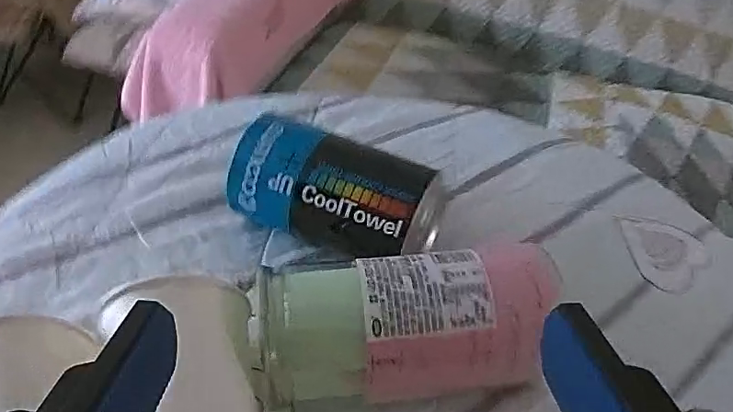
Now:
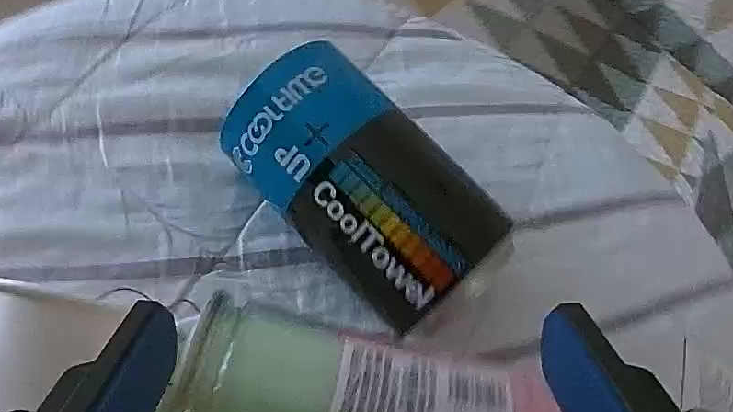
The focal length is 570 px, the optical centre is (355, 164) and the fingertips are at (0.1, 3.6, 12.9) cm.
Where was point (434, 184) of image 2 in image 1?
[377, 163]
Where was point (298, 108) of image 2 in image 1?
[272, 150]
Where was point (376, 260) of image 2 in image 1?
[358, 220]
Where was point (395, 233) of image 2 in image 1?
[362, 196]
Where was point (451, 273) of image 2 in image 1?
[407, 206]
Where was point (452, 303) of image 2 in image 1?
[415, 228]
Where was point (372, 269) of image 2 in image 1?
[358, 228]
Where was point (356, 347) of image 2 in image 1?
[364, 261]
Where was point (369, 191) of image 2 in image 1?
[336, 179]
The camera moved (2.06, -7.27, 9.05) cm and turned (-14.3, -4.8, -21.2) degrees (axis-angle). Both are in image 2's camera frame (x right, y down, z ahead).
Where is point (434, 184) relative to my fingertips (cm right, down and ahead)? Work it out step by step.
In image 1: (377, 163)
Lens distortion: small
With the camera's turn undone = (377, 163) rotated by (14.3, 4.8, 21.2) degrees = (451, 38)
Shift in y = 38 - 184 = -146 px
Pixels from centre = 38 - 164 = -126 px
Depth = (focal length × move down - pixels from centre × move ahead) / shift = (570 × (-7.27) - (-126) × 9.05) / (-146) = (-4143.9 - (-1140.3)) / (-146) = -3003.6 / (-146) = 20.6 cm
Right of the camera = (x - centre x) × depth / focal length = (434 - 355) × 20.6 / 570 = 2.9 cm
Down from the camera = (y - centre y) × depth / focal length = (184 - 164) × 20.6 / 570 = 0.7 cm
From the fingertips = (right, down, depth) - fingertips = (2.9, 0.7, 20.6) - (0.1, 3.6, 12.9) = (2.8, -2.9, 7.7) cm
If I closed now, would that point be between the fingertips? no
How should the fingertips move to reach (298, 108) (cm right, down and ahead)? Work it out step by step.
In image 1: (272, 150)
Lens distortion: small
With the camera's turn undone = (272, 150) rotated by (14.3, 4.8, 21.2) degrees = (355, -14)
Shift in y = -14 - 108 = -122 px
Pixels from centre = -14 - 164 = -178 px
Depth = (focal length × move down - pixels from centre × move ahead) / shift = (570 × (-7.27) - (-178) × 9.05) / (-122) = (-4143.9 - (-1610.9)) / (-122) = -2533 / (-122) = 20.8 cm
Right of the camera = (x - centre x) × depth / focal length = (298 - 355) × 20.8 / 570 = -2.1 cm
Down from the camera = (y - centre y) × depth / focal length = (108 - 164) × 20.8 / 570 = -2.0 cm
From the fingertips = (right, down, depth) - fingertips = (-2.1, -2.0, 20.8) - (0.1, 3.6, 12.9) = (-2.2, -5.6, 7.9) cm
If I closed now, would that point be between the fingertips? no
